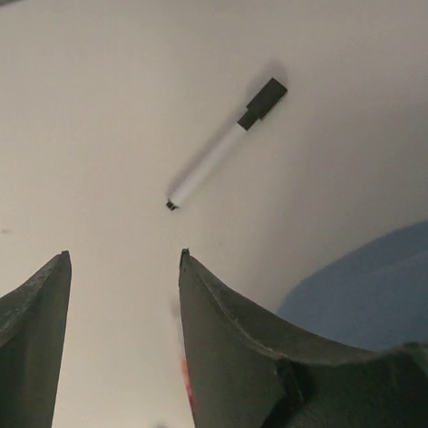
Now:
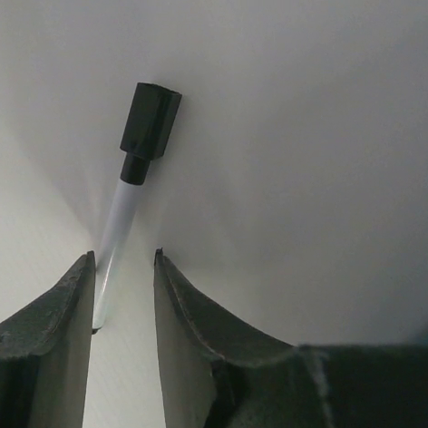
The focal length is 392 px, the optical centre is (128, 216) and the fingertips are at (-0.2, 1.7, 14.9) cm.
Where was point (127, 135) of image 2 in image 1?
[253, 101]
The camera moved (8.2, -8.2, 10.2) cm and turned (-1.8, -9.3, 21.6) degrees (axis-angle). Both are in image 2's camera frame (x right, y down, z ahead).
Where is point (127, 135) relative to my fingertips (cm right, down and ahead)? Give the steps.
Same point in image 1: (253, 101)
Lens distortion: small
With the camera's turn undone = (253, 101) rotated by (1.8, 9.3, -21.6) degrees = (269, 27)
Parallax in x = 269 − 127 = 142 px
Pixels from centre = 269 − 128 = 141 px
Depth = (focal length × move right − pixels from centre × move ahead) ÷ parallax = (392 × 8.2 − 141 × 10.2) ÷ 142 = (3214.4 − 1438.2) ÷ 142 = 1776.2 ÷ 142 = 12.5 cm
Right of the camera = (x − centre x) × depth ÷ focal length = (127 − 128) × 12.5 ÷ 392 = 0.0 cm
Down from the camera = (y − centre y) × depth ÷ focal length = (135 − 216) × 12.5 ÷ 392 = -2.6 cm
Offset = (right, down, depth) − fingertips = (0.0, -2.6, 12.5) − (-0.2, 1.7, 14.9) = (0.2, -4.3, -2.4) cm
Between the fingers? no
